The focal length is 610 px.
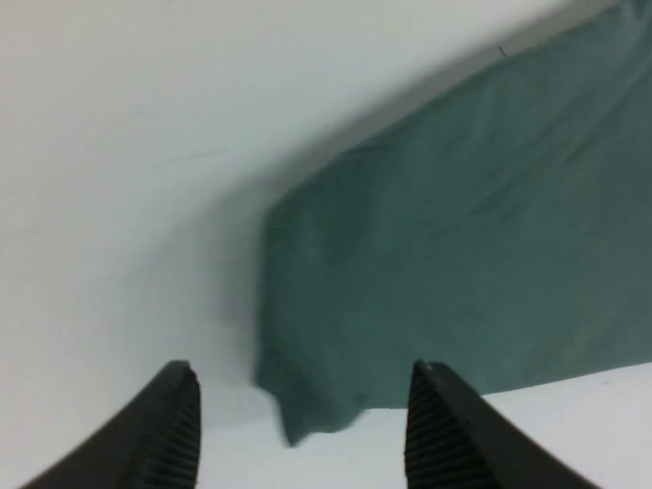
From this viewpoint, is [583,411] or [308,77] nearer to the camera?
[308,77]

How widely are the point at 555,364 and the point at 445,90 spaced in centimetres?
14.8

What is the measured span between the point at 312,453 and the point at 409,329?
0.075 meters

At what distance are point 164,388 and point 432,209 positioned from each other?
0.197 meters

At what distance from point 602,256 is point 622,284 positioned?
0.061 feet

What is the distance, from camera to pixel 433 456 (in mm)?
102

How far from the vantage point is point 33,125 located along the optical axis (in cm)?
22.7

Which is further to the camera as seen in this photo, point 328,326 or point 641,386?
point 641,386

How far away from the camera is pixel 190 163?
24.8 centimetres

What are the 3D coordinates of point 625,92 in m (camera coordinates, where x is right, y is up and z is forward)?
(0.137, 0.070, 0.291)

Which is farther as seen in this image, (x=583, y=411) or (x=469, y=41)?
(x=583, y=411)

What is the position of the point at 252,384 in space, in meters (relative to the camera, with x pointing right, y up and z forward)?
(-0.033, -0.063, 0.275)

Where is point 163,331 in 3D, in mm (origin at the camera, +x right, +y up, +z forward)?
(-69, -37, 258)

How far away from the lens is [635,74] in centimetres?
29.0

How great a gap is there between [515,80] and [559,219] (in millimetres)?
69

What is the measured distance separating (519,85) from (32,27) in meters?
0.201

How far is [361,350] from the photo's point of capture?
282 mm

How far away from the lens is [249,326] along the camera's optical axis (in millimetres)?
269

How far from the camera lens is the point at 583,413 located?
33.6 centimetres

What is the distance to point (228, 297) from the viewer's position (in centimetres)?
26.4

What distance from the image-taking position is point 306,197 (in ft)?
0.859
